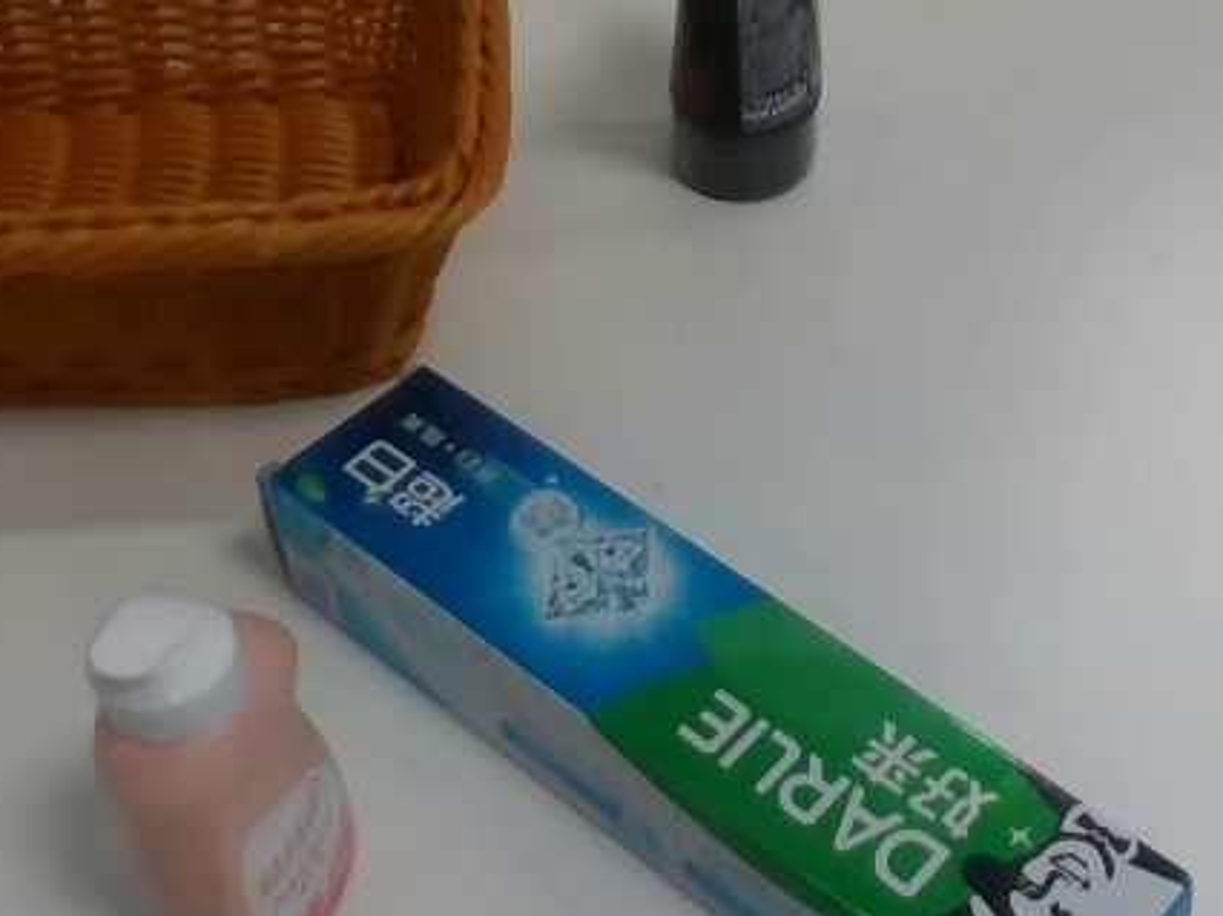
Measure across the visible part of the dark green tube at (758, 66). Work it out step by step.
True size: about 4.5 cm
Edge pixels: (673, 66), (819, 66)
Size in the image = 819 - 673 = 146 px
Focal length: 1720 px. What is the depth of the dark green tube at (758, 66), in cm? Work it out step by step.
Depth = focal length * true size / size in the image = 1720 * 4.5 / 146 = 53.0 cm
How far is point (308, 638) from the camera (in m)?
0.454
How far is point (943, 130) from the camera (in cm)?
57.1
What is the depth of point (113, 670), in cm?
31.3
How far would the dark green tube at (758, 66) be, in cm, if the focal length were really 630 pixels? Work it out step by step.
Depth = focal length * true size / size in the image = 630 * 4.5 / 146 = 19.4 cm
